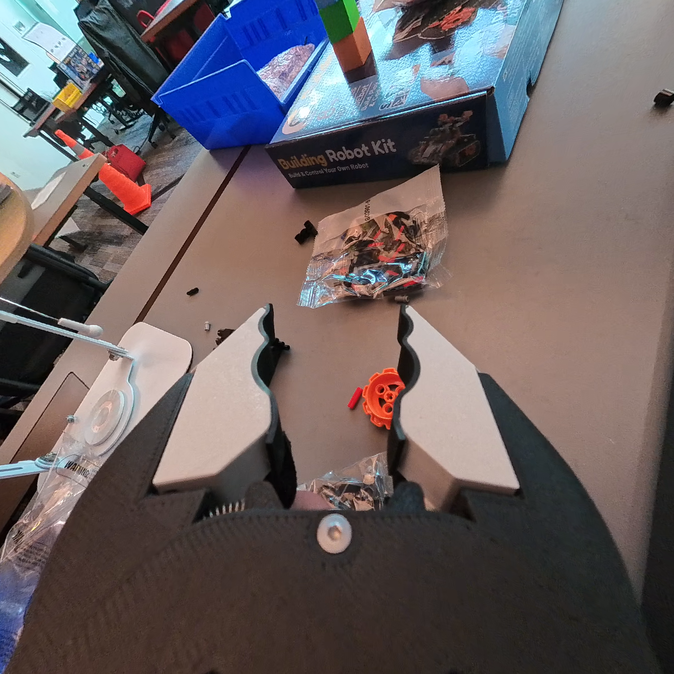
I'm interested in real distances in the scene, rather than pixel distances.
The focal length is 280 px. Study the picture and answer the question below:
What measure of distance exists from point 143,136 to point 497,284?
536.6 cm

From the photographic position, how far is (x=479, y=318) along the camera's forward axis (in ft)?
0.623

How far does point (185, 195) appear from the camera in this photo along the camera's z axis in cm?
51.3

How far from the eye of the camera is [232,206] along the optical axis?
413 mm

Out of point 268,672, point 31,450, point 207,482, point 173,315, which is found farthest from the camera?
point 31,450

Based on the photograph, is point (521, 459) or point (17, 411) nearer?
point (521, 459)

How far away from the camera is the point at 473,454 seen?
6.6cm

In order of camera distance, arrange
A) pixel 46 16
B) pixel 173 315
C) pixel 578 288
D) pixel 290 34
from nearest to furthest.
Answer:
1. pixel 578 288
2. pixel 173 315
3. pixel 290 34
4. pixel 46 16

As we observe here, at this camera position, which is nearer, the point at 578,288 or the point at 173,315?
the point at 578,288

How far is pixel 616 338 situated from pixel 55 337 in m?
1.538

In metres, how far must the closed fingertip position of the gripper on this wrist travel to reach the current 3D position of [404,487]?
0.104

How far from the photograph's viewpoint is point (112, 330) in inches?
16.75

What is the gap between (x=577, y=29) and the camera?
252 mm

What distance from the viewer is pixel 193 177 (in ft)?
1.739

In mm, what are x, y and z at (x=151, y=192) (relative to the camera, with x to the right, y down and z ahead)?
(-1882, -1462, 2868)

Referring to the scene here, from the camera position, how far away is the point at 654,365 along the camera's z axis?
14.1 centimetres

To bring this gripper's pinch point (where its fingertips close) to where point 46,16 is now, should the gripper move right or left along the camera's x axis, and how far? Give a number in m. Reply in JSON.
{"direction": "left", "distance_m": 4.481}

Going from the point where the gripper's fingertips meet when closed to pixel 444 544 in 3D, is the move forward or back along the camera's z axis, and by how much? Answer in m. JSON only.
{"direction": "back", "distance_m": 0.104}

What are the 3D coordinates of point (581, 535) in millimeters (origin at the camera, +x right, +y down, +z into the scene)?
(45, 37, 52)

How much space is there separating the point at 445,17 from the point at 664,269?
271 millimetres

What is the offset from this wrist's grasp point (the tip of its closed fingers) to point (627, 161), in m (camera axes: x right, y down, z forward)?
(0.192, -0.101, 0.035)

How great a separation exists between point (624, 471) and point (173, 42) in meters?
3.058

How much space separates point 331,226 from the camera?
0.945ft

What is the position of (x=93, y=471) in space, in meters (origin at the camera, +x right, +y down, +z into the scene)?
(-0.234, 0.129, 0.272)

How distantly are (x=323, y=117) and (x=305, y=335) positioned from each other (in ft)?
0.705

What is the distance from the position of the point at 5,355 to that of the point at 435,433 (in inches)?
58.97

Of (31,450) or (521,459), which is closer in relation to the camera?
(521,459)
